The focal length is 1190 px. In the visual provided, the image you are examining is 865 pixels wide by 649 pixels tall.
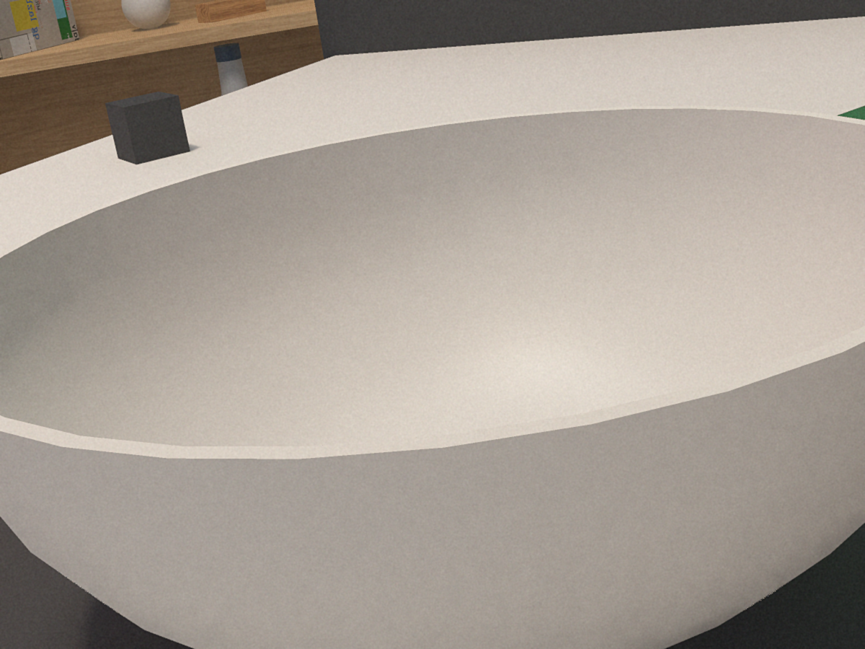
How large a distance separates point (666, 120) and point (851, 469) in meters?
0.15

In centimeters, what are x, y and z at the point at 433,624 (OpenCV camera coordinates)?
(0.0, 3.6, 14.4)

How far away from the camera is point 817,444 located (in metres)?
0.14

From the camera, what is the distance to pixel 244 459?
5.19 inches

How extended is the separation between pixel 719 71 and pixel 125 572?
23.71 inches

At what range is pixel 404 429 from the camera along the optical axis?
0.909 feet

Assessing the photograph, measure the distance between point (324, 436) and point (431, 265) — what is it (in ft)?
0.18

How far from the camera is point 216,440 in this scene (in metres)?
0.26

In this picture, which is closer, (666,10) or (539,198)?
(539,198)

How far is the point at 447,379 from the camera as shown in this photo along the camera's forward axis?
11.30 inches

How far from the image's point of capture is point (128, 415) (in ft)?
0.82

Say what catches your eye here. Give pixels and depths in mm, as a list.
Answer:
- cube (148,127): 667 mm

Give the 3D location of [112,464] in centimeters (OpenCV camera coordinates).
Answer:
(-3.8, 1.6, 14.0)

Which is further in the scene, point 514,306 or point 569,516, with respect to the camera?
point 514,306

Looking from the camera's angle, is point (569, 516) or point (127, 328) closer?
point (569, 516)

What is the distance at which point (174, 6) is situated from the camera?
58.30 inches

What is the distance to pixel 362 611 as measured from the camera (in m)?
0.14

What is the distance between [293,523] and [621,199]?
17.4 cm
